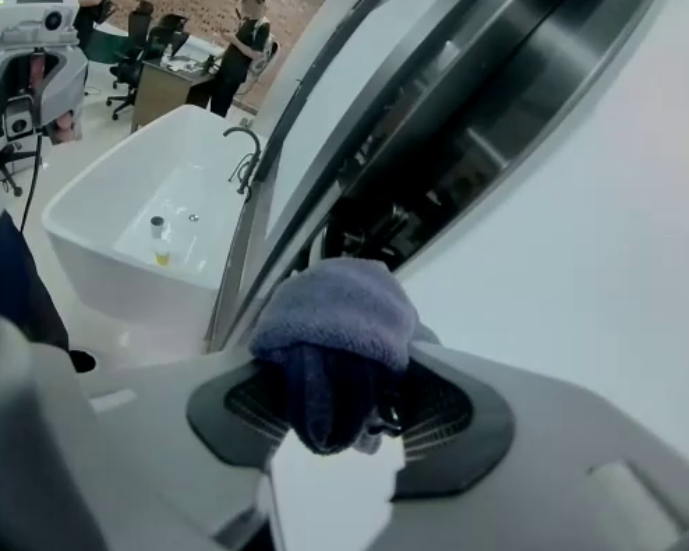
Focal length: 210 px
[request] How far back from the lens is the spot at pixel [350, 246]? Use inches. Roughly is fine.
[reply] It's roughly 8in from the lens.
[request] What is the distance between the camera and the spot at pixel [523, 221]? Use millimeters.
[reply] Roughly 100mm.
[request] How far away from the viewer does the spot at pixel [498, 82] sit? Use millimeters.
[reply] 95mm from the camera.
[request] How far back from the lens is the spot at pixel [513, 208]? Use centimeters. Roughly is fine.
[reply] Maybe 11cm.
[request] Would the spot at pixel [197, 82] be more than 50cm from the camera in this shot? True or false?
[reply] true
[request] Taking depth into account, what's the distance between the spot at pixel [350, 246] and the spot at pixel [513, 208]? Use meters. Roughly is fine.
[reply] 0.14m
